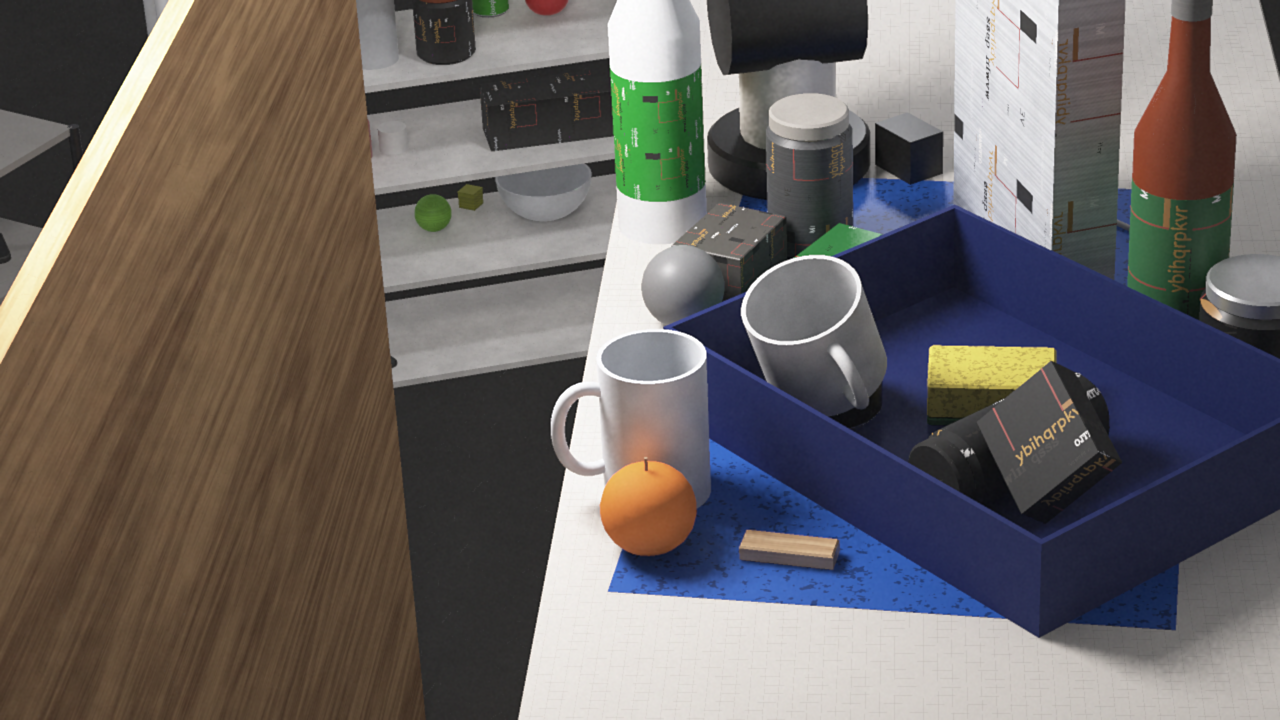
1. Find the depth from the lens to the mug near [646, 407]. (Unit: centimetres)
210
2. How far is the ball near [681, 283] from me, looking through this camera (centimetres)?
235
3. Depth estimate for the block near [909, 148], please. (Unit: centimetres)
258
